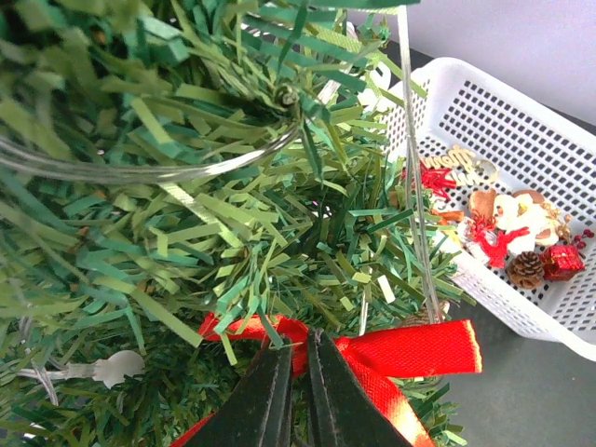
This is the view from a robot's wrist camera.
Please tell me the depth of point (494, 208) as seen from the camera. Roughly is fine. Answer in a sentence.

Point (494, 208) is at a depth of 19 in.

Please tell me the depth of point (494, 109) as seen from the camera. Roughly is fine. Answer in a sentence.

Point (494, 109) is at a depth of 20 in.

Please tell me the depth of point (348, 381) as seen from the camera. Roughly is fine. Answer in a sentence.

Point (348, 381) is at a depth of 3 in.

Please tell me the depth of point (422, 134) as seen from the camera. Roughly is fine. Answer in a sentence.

Point (422, 134) is at a depth of 22 in.

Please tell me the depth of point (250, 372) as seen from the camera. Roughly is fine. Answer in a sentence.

Point (250, 372) is at a depth of 3 in.

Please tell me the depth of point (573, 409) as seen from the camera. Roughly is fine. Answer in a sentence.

Point (573, 409) is at a depth of 16 in.

